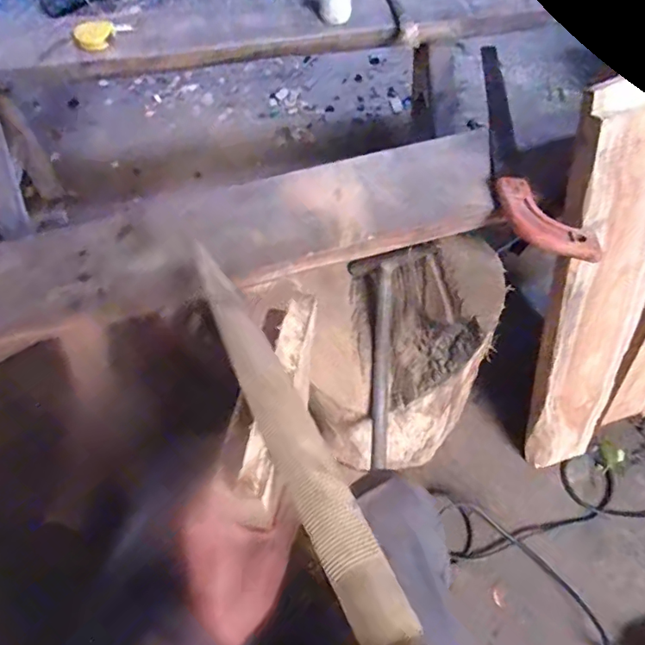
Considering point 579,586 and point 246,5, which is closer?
point 579,586

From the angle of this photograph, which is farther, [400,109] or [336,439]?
[400,109]

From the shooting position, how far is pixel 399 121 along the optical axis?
144.4cm

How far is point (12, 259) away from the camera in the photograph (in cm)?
60.4

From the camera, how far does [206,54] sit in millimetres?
843

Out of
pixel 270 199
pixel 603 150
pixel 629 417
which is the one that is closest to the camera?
pixel 603 150

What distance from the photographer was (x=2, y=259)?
605mm

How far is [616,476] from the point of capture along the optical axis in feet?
2.976

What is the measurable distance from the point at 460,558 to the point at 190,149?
1266 mm

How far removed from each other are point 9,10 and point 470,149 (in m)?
2.131

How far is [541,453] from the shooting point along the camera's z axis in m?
0.885

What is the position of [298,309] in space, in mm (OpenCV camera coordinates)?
(-15, -8, 321)

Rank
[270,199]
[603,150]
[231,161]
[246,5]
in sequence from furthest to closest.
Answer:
1. [246,5]
2. [231,161]
3. [270,199]
4. [603,150]

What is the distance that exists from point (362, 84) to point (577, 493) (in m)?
1.305

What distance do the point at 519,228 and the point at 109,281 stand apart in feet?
1.606

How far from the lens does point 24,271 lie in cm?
60.1

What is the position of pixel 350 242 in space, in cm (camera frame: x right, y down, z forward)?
(3.3, -9.5, 58.6)

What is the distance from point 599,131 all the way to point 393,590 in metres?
0.500

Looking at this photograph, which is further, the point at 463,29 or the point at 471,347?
the point at 463,29

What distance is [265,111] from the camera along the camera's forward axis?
57.70 inches

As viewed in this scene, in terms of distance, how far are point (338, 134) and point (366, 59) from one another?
0.379 meters

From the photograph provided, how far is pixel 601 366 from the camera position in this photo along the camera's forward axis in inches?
30.07

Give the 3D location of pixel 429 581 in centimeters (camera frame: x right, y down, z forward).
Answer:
(8.8, 21.2, 40.3)
